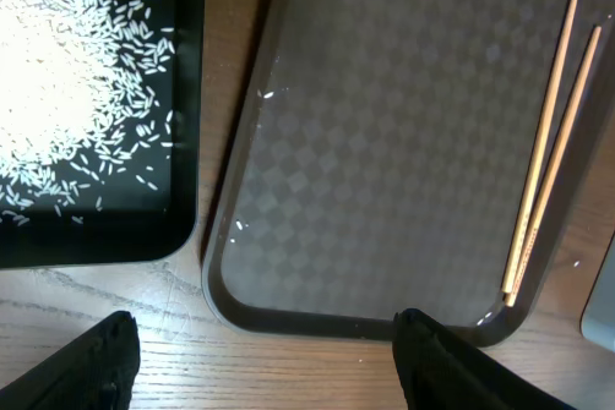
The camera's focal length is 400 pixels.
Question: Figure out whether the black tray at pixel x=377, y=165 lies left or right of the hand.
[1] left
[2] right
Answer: [2] right

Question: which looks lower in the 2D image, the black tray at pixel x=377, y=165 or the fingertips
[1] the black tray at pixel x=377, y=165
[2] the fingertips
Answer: [2] the fingertips

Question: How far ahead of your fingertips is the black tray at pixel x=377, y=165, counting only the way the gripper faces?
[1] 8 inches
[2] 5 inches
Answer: [1] 8 inches

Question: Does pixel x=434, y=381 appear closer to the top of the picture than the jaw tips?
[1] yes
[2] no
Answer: [2] no

